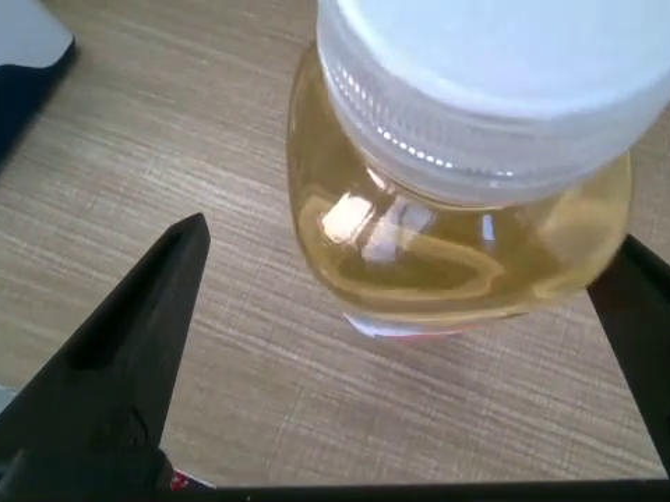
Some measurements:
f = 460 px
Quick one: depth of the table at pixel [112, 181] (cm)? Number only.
23.9
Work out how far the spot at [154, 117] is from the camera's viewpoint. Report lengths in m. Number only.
0.248
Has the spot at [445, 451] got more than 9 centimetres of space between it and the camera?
yes
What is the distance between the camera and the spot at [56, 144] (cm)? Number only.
24.9
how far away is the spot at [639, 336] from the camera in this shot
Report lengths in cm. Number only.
8.6
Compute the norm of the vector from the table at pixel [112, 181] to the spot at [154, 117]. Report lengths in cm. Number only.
4.1
